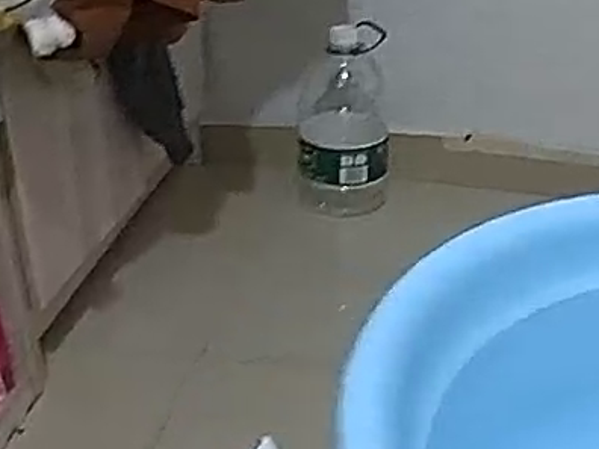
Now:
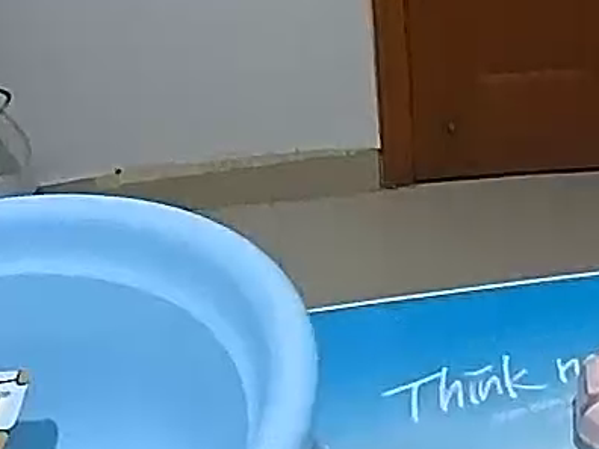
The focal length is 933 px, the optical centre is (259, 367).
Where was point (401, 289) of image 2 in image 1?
out of view
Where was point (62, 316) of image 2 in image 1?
out of view
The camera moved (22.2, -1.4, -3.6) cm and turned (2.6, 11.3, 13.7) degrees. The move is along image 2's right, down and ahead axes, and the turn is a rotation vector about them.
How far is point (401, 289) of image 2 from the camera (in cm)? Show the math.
Match in image 1: out of view, so can't triangulate
Depth by eye ≈ 149.3 cm
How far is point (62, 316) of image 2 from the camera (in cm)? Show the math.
Match in image 1: out of view, so can't triangulate
Depth by eye ≈ 35.9 cm
